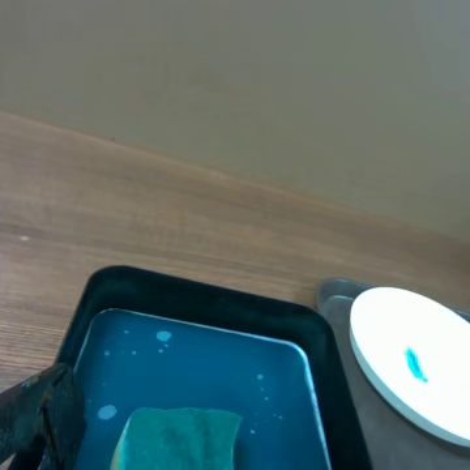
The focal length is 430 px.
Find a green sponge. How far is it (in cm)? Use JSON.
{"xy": [175, 439], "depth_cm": 22.7}
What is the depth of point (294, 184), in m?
0.655
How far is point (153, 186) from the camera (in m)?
0.507
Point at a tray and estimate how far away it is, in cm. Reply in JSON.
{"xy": [404, 448], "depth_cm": 32.1}
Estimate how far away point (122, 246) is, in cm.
39.3
